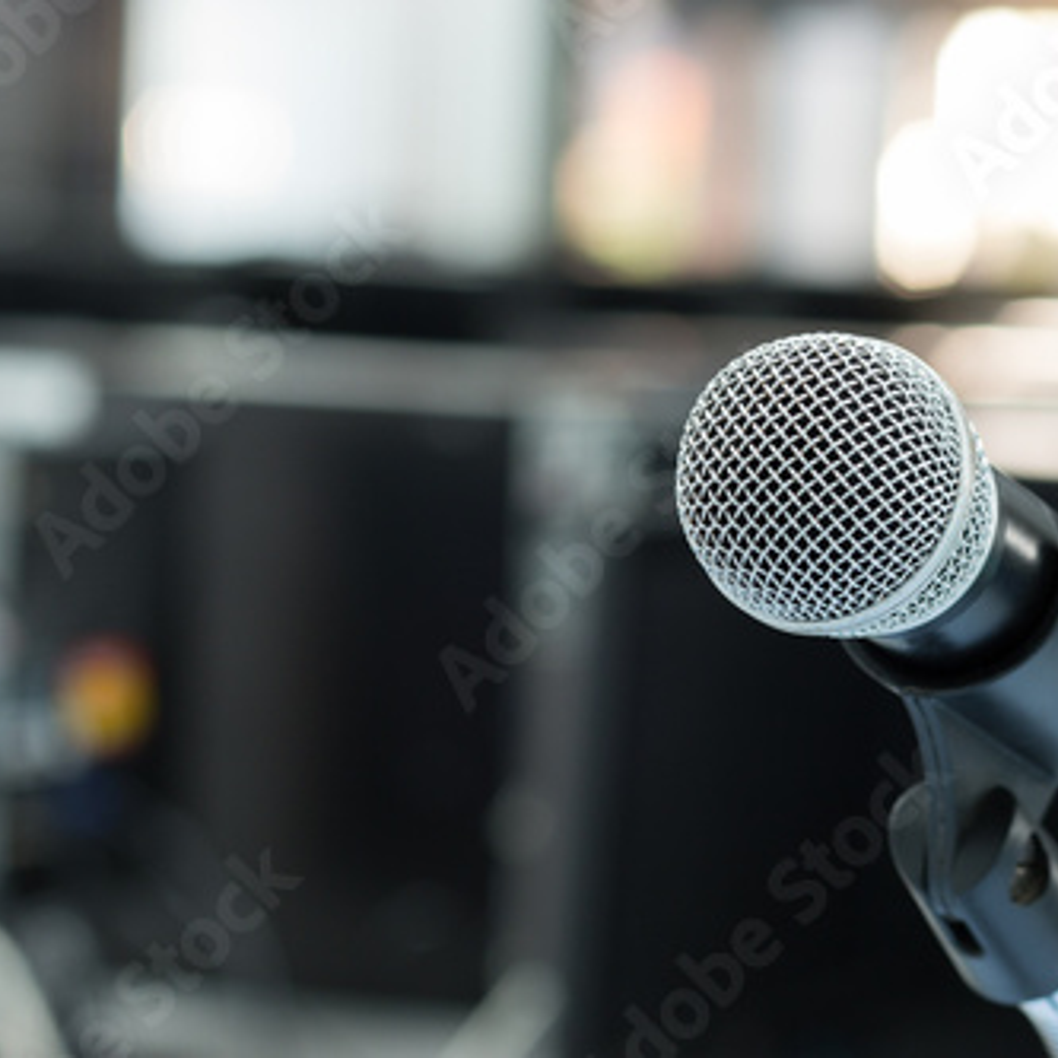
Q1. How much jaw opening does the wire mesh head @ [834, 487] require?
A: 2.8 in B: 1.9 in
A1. B: 1.9 in

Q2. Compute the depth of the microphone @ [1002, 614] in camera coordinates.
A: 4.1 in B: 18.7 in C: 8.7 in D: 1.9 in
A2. B: 18.7 in

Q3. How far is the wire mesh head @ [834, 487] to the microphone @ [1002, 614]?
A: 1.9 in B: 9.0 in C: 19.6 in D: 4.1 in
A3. A: 1.9 in

